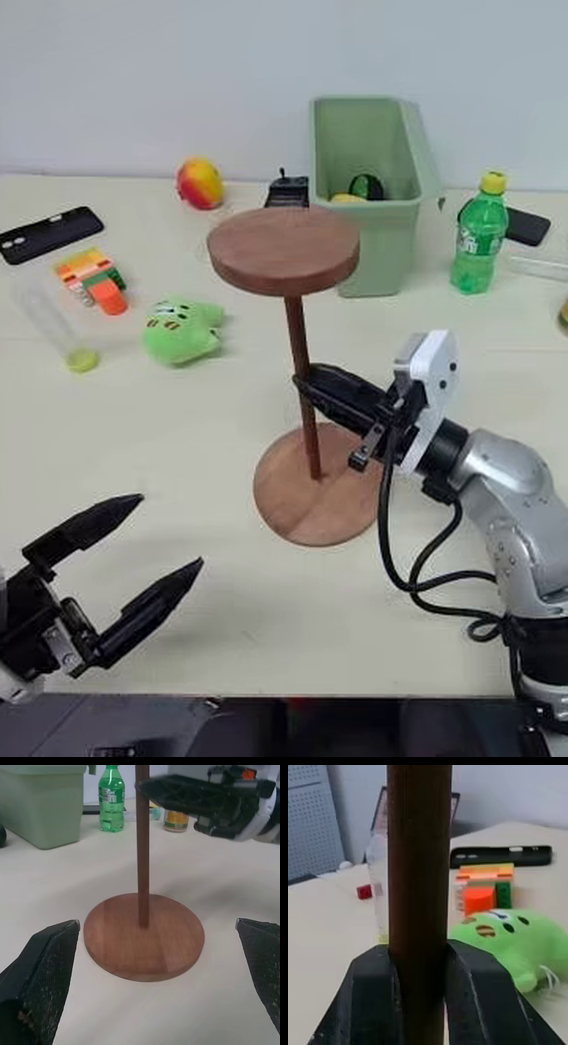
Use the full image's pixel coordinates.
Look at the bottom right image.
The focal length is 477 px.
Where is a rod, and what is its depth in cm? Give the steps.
Pixel: (421, 807)
Edges: (389, 915), (447, 915)
Apparent size = 447 - 389 = 58 px
Real size ≈ 1.1 cm
Distance from the camera = focal length · real size / apparent size = 477 · 1.1 / 58 = 9.0 cm
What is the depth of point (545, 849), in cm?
65.6
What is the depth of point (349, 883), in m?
0.705
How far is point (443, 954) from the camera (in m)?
0.095
